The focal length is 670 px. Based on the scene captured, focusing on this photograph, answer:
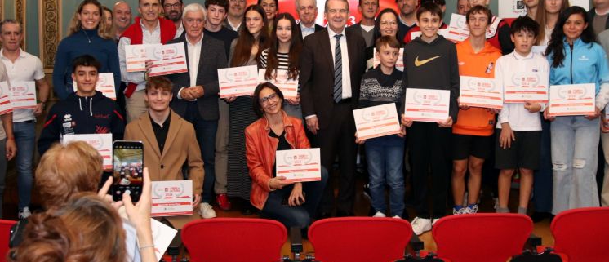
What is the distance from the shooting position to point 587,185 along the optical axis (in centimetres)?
488

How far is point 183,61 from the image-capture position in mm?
5255

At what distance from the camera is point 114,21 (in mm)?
6590

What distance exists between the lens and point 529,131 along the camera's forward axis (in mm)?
4810

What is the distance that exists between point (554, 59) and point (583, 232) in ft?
6.85

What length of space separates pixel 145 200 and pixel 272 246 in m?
1.02

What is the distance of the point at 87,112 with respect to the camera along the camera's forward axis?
16.1 ft

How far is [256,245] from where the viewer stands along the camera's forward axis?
9.81 feet

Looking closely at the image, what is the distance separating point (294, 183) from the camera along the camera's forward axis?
469cm

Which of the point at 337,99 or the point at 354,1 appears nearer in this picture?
the point at 337,99

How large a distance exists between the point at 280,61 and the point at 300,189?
41.9 inches

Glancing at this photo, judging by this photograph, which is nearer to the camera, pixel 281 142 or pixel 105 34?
pixel 281 142

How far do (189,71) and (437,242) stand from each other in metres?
2.97

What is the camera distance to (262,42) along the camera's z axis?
5.27 m

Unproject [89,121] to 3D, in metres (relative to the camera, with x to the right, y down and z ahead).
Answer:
(-1.55, -0.07, 4.90)

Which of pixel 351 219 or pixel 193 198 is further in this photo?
pixel 193 198

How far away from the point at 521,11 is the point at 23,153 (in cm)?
470

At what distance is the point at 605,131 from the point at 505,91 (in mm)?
860

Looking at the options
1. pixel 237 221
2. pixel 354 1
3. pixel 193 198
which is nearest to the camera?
pixel 237 221

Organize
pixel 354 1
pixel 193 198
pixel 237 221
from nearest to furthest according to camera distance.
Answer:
pixel 237 221
pixel 193 198
pixel 354 1

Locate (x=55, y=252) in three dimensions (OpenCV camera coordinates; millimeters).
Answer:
(-517, 253, 1425)

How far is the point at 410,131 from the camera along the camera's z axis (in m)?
5.00

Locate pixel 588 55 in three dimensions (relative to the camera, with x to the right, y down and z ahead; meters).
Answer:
(2.05, -0.55, 4.75)
